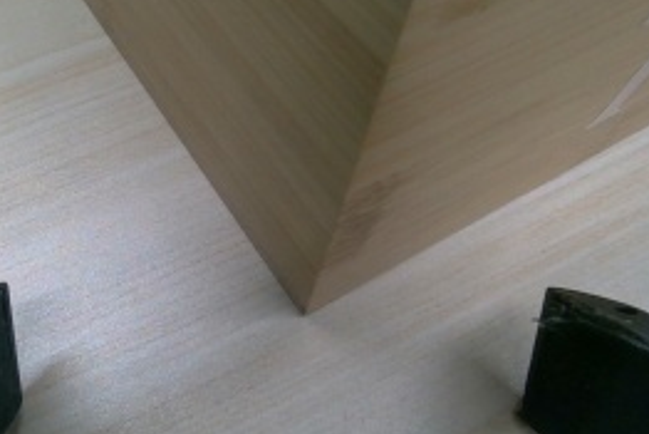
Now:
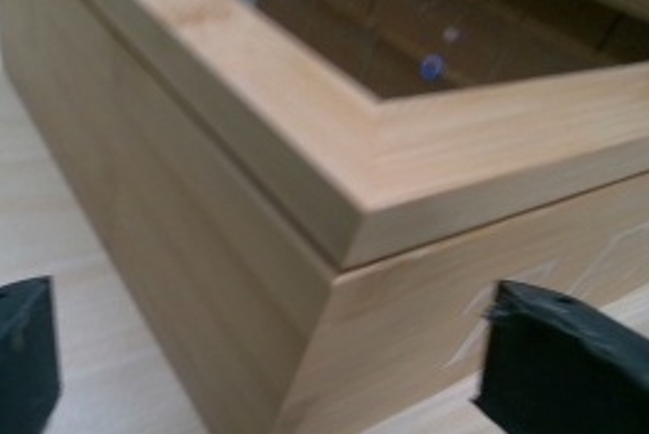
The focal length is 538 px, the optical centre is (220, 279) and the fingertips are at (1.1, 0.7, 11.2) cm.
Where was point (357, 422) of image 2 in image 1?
[459, 216]
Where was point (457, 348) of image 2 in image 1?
[613, 96]
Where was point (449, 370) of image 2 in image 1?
[594, 133]
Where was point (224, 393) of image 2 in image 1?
[269, 196]
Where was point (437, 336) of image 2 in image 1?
[596, 65]
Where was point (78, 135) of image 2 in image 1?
out of view
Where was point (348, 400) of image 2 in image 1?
[446, 184]
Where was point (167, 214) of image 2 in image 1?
out of view
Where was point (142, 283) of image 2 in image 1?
[152, 65]
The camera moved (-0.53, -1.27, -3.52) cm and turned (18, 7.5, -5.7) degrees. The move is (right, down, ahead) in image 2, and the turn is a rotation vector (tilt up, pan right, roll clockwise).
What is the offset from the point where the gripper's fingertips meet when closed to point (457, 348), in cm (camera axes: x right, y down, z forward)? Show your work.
In image 1: (613, 96)
Lens distortion: small
Without the rotation = (613, 96) rotated by (-18, -7.5, 5.7) degrees = (507, 310)
Shift in x = 507 - 457 = 50 px
Pixels from centre = 507 - 220 = 287 px
Depth = (focal length * move right - pixels from centre * move ahead) / shift = (538 * (-0.53) - 287 * (-3.52)) / 50 = (-285.14 - (-1010.24)) / 50 = 725.1 / 50 = 14.5 cm
Right of the camera = (x - centre x) * depth / focal length = (457 - 220) * 14.5 / 538 = 6.4 cm
Down from the camera = (y - centre y) * depth / focal length = (348 - 279) * 14.5 / 538 = 1.9 cm
Offset = (right, down, depth) - fingertips = (6.4, 1.9, 14.5) - (1.1, 0.7, 11.2) = (5.3, 1.2, 3.3) cm
If I closed now, would that point be between the fingertips? no
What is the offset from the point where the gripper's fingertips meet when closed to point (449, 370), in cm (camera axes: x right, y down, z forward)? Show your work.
In image 1: (594, 133)
Lens distortion: small
Without the rotation = (594, 133) rotated by (-18, -7.5, 5.7) degrees = (494, 340)
Shift in x = 494 - 449 = 45 px
Pixels from centre = 494 - 220 = 274 px
Depth = (focal length * move right - pixels from centre * move ahead) / shift = (538 * (-0.53) - 274 * (-3.52)) / 45 = (-285.14 - (-964.48)) / 45 = 679.34 / 45 = 15.1 cm
Right of the camera = (x - centre x) * depth / focal length = (449 - 220) * 15.1 / 538 = 6.4 cm
Down from the camera = (y - centre y) * depth / focal length = (370 - 279) * 15.1 / 538 = 2.6 cm
Offset = (right, down, depth) - fingertips = (6.4, 2.6, 15.1) - (1.1, 0.7, 11.2) = (5.3, 1.9, 3.9) cm
If I closed now, would that point be between the fingertips? no
